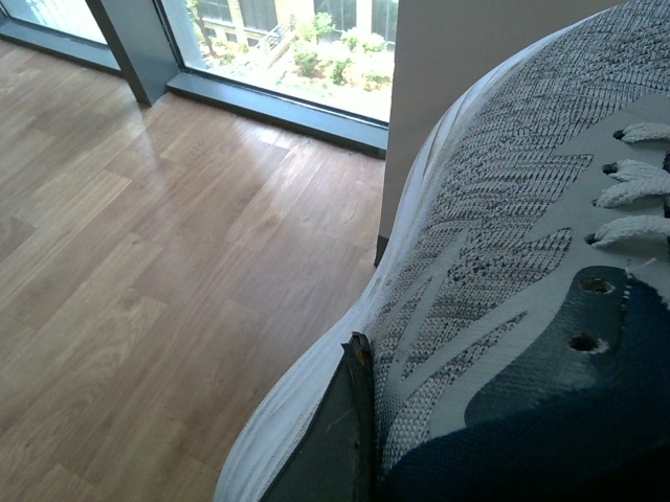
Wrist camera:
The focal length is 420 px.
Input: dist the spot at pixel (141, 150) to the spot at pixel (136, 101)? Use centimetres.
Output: 29.0 cm.
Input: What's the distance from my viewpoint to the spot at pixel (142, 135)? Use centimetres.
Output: 133.1 cm.
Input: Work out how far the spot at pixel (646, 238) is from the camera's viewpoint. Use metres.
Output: 0.079 m.
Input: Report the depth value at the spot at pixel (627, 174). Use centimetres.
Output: 9.3 cm.
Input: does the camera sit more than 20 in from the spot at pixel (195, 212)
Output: Yes.
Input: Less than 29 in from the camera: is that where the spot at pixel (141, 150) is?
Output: No.
